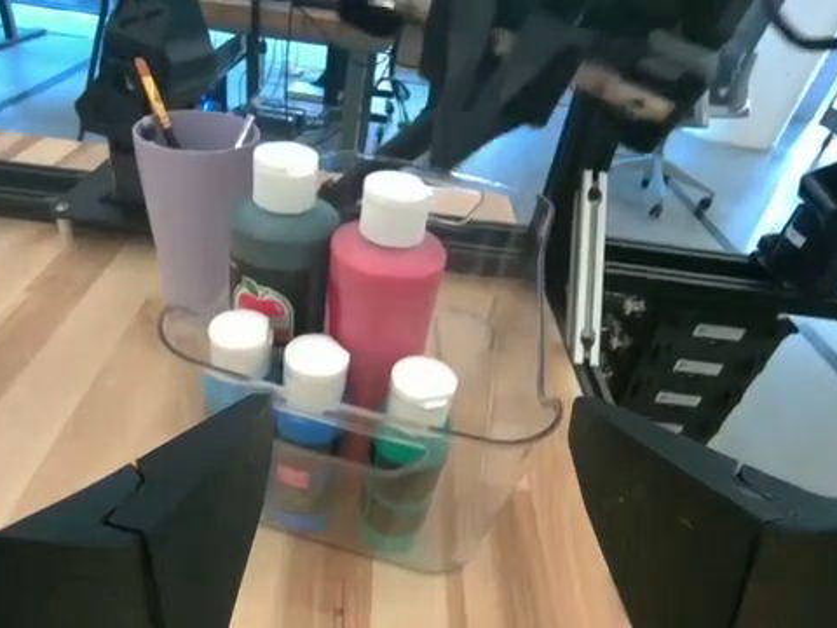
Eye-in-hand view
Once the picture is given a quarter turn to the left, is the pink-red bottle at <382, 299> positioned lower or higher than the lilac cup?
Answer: Higher
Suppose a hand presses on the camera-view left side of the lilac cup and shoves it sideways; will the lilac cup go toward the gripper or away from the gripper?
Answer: Toward the gripper
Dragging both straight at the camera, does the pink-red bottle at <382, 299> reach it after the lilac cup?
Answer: No
